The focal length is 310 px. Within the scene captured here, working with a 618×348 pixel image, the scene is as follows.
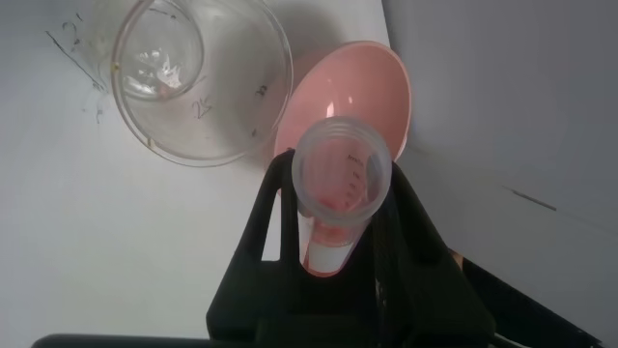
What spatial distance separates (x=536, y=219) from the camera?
37.2cm

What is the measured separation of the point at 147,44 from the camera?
0.661 feet

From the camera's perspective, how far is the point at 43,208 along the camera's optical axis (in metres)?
0.20

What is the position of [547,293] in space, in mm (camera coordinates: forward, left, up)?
(459, -357, -172)

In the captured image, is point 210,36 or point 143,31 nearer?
point 143,31

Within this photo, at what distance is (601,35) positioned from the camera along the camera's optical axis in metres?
0.20

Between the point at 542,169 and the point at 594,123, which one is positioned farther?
the point at 542,169

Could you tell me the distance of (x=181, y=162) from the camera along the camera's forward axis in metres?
0.25

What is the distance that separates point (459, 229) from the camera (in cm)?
53.7

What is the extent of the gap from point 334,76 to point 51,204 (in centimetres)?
23.1

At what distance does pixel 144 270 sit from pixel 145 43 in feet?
0.61

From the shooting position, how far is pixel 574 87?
23.5 cm

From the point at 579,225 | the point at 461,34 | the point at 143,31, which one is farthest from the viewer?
the point at 579,225

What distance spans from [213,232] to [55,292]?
125mm

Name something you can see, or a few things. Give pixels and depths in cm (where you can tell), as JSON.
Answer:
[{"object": "beaker", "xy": [198, 78]}, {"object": "pink bowl", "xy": [372, 87], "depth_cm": 28.5}]

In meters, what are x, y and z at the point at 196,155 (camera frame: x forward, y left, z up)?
(0.257, 0.090, 0.018)

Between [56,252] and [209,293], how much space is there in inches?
5.91

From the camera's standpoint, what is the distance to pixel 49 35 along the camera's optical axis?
173 millimetres
